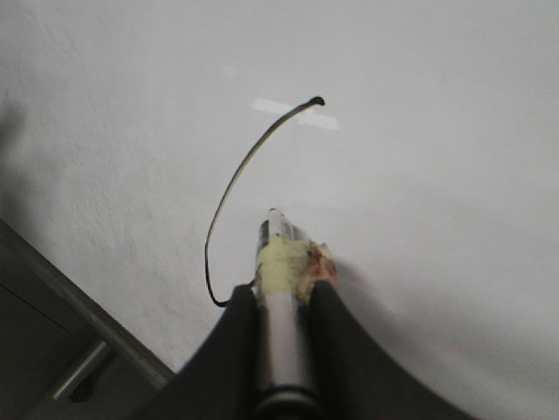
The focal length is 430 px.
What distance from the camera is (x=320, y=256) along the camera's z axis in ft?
0.73

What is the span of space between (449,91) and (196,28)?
161 millimetres

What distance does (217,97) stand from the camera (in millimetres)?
261

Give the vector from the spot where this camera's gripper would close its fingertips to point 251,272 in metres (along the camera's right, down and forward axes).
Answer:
(-0.020, 0.011, 0.140)

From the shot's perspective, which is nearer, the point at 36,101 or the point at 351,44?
the point at 351,44

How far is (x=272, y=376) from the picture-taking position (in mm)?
85

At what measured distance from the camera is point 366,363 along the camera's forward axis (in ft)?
0.25

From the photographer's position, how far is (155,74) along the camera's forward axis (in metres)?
0.29

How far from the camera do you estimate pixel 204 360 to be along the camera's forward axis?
0.08 meters

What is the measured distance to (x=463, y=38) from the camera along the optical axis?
7.01 inches

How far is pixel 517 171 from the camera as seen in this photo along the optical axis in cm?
17.1

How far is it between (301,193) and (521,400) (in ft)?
0.44

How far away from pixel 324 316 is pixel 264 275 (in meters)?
0.03

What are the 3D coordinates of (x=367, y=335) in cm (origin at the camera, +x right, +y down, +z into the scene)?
(1.7, 2.7, 8.6)

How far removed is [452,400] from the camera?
0.630ft

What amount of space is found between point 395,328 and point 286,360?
0.13 meters

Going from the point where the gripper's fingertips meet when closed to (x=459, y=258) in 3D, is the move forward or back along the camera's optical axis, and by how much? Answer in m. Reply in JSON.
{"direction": "forward", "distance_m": 0.068}

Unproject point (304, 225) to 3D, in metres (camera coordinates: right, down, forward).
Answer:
(0.012, 0.013, 0.232)

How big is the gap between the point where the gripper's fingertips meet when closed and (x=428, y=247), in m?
0.10

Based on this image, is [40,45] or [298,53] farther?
[40,45]

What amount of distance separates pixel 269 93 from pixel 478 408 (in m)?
0.18

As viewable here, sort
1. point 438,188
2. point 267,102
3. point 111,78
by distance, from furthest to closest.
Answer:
1. point 111,78
2. point 267,102
3. point 438,188

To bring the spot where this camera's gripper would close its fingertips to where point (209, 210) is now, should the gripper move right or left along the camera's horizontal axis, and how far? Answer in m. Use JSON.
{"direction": "left", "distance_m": 0.048}

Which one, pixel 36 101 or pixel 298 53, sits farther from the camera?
pixel 36 101

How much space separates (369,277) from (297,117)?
0.09 meters

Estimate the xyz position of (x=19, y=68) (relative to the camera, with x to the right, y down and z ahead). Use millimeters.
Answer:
(-240, -121, 393)

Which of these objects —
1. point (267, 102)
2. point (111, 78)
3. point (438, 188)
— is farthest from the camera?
point (111, 78)
